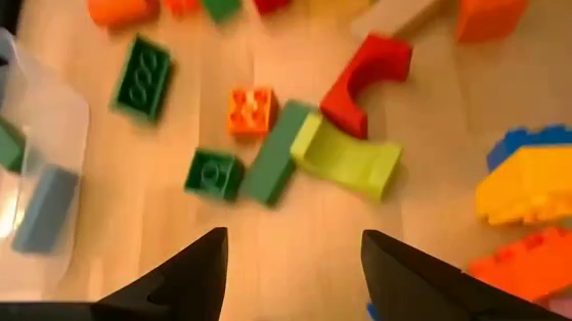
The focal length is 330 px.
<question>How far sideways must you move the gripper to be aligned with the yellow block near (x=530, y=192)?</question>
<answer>Roughly 10.2cm to the right for the yellow block near (x=530, y=192).</answer>
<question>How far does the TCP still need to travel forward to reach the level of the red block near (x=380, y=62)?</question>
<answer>The red block near (x=380, y=62) is 13.2cm ahead.</answer>
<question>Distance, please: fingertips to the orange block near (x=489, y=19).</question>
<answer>20.2cm in a straight line.</answer>
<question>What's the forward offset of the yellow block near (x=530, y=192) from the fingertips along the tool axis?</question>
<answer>3.0cm or so.</answer>
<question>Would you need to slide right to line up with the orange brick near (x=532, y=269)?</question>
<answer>yes</answer>
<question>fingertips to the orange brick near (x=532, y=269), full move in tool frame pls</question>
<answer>The TCP reaches the orange brick near (x=532, y=269) after a tool-frame translation of 11.8cm to the right, 3.2cm down and 3.4cm forward.</answer>
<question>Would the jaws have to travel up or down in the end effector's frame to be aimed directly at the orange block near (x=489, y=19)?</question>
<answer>In the tool frame, the vertical direction toward the orange block near (x=489, y=19) is up.</answer>
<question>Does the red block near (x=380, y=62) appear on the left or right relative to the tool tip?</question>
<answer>Looks like right.</answer>
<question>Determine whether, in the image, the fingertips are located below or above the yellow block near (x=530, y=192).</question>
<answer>In the image, the fingertips are below the yellow block near (x=530, y=192).</answer>
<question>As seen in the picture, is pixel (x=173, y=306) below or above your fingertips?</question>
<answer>Pixel (x=173, y=306) appears below the fingertips in the picture.</answer>
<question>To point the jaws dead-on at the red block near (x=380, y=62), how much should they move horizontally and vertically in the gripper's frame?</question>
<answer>In the gripper's own frame, pointing the fingers straight at the red block near (x=380, y=62) calls for a shift of 6.9cm to the right and 5.8cm up.</answer>
